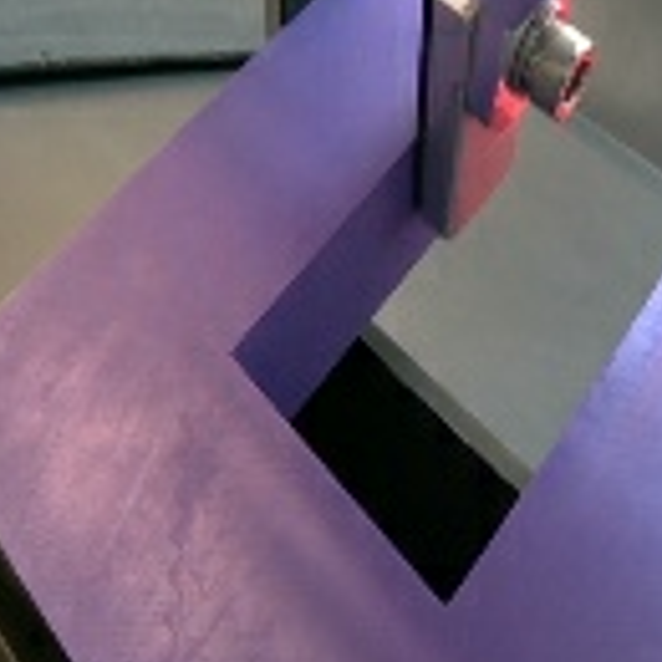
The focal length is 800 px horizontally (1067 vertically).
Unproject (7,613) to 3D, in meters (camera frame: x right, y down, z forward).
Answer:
(-0.047, 0.031, 0.118)

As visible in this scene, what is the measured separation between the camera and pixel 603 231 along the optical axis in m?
0.40

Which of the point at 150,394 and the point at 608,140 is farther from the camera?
the point at 608,140

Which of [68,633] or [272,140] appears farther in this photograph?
[272,140]

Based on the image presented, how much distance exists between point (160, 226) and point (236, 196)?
0.058ft

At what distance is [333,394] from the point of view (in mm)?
159

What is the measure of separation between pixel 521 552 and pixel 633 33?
17.21 inches

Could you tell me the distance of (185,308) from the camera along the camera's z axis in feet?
0.56

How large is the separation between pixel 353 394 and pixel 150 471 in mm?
41

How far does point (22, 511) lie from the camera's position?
0.15m

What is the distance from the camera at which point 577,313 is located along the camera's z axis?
326mm

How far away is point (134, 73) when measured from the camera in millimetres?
329

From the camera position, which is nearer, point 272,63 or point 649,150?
point 272,63

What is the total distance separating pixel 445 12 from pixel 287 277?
0.05m

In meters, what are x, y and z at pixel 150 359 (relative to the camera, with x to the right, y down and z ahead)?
(-0.037, 0.004, 0.164)

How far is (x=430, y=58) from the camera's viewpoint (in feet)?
0.55

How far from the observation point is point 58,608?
14.6 cm

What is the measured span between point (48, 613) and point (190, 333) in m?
0.05

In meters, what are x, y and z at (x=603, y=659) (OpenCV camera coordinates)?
(0.047, 0.042, 0.138)

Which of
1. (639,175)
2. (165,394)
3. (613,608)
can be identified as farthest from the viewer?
(639,175)

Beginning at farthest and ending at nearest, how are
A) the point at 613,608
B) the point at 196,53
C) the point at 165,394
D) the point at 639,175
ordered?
the point at 639,175 → the point at 196,53 → the point at 165,394 → the point at 613,608

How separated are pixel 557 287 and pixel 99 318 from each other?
0.725ft

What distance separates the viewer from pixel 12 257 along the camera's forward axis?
0.718ft
